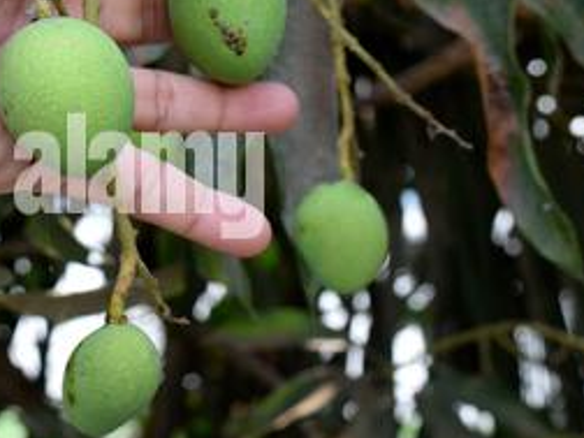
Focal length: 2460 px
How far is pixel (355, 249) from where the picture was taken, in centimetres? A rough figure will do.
71 cm
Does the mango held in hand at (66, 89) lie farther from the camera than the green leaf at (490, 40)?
nope
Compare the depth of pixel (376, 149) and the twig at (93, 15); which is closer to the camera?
the twig at (93, 15)
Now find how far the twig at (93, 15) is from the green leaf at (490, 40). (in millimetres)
200 mm
